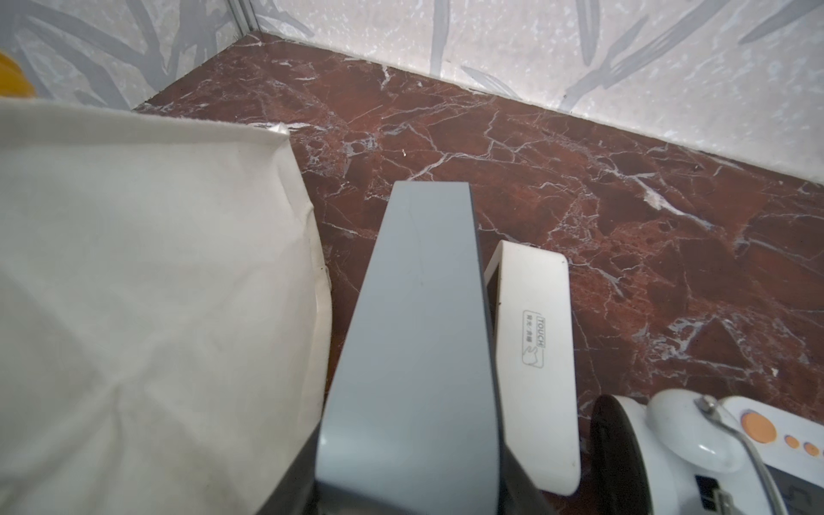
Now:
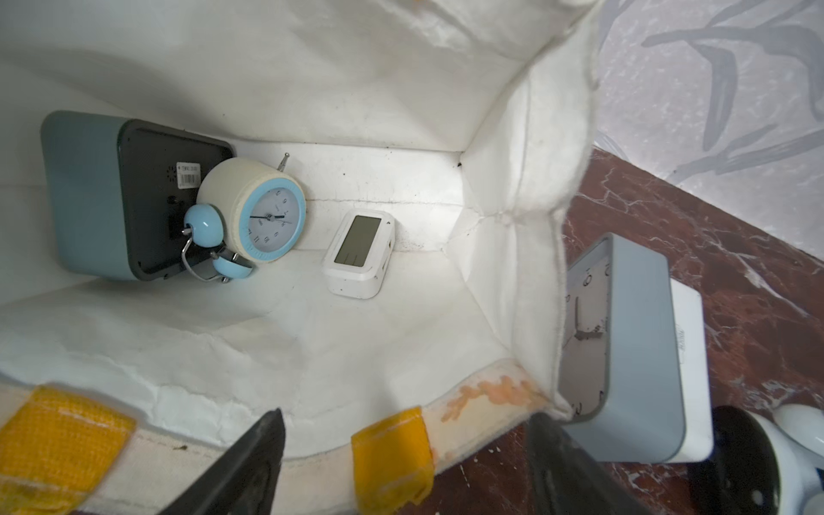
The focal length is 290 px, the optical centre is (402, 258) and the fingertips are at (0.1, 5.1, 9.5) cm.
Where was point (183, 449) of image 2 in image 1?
out of view
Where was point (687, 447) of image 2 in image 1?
[544, 480]
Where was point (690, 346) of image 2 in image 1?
[553, 338]
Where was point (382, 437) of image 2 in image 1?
out of view
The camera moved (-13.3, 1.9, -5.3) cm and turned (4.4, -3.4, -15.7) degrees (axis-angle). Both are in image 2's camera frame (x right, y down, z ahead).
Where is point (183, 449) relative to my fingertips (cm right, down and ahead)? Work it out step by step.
Same point in image 1: out of view, so can't triangulate
Depth ≈ 13.2 cm
Right of the camera ≈ -10.0 cm
Down from the camera ≈ 8.1 cm
From the fingertips = (right, down, depth) - fingertips = (-10.0, 8.1, 13.2) - (0.1, 5.1, 9.5) = (-10.1, 3.0, 3.7) cm
Would the fingertips close on that exact spot? no
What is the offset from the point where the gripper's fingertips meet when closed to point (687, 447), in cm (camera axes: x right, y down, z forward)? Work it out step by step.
Same point in image 1: (544, 480)
Lens distortion: small
With the camera's turn undone = (544, 480) rotated by (-4.4, 3.4, 15.7) degrees = (501, 561)
Disparity in x = 501 - 687 = -186 px
Pixels from centre = 501 - 402 = 99 px
Depth = (focal length × move right - pixels from centre × move ahead) / disparity = (290 × (-13.3) - 99 × (-5.3)) / (-186) = (-3857 - (-524.7)) / (-186) = -3332.3 / (-186) = 17.9 cm
Right of the camera ≈ 17.7 cm
Down from the camera ≈ 10.9 cm
From the fingertips = (right, down, depth) - fingertips = (17.7, 10.9, 17.9) - (0.1, 5.1, 9.5) = (17.6, 5.8, 8.4) cm
Would the fingertips close on that exact spot? no
